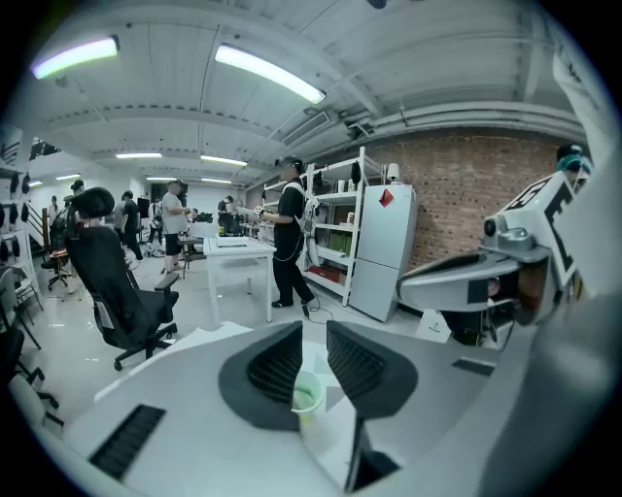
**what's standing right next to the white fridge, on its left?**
A white shelving unit with things on its shelves is next to it.

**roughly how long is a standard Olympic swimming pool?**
50 metres

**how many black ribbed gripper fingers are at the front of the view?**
There are two.

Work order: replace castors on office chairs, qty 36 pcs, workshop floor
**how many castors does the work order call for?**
36 pcs

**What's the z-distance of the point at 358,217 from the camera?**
About 1.64 m from the camera.

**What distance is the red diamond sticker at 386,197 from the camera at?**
1.39 m from the camera.

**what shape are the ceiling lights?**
They're long, narrow strips.

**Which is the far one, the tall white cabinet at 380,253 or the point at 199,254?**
The point at 199,254, by depth.

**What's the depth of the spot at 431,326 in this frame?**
About 1.10 m.

